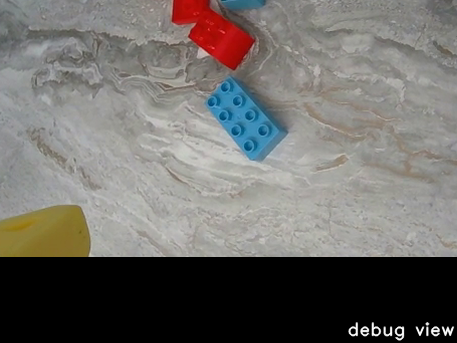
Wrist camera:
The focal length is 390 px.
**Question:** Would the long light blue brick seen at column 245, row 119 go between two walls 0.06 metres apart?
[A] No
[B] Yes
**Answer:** B

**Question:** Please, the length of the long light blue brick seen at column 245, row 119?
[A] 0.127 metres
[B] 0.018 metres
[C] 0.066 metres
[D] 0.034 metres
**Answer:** C

